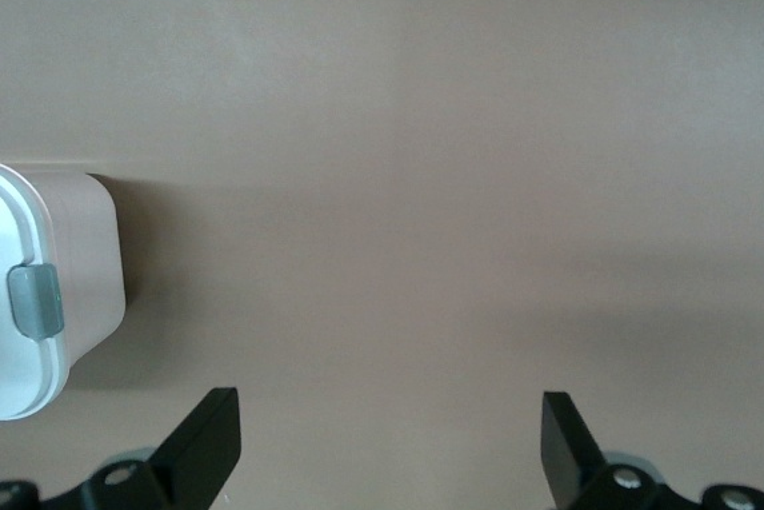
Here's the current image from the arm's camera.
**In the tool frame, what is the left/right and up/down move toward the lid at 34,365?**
Shift 33.5 cm to the left and 10.3 cm down.

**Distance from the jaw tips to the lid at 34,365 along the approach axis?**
I'd say 27.9 cm.

